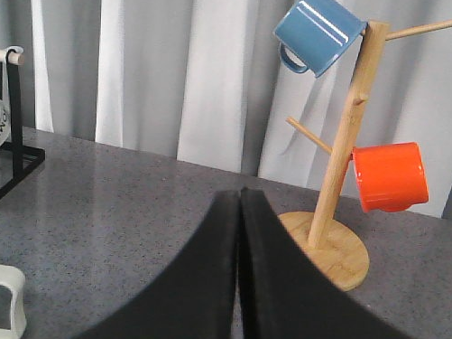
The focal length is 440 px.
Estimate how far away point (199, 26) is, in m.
0.621
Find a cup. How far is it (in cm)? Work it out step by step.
Pixel: (318, 30)
Edge pixels: (287, 12), (339, 55)
Size in the image = √((339 − 287)² + (55 − 12)²) = 67 px
Actual size ≈ 6.6 cm
Depth = focal length × actual size / size in the image = 440 × 6.6 / 67 = 43.3 cm
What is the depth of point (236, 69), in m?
0.620
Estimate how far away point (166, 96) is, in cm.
70.5
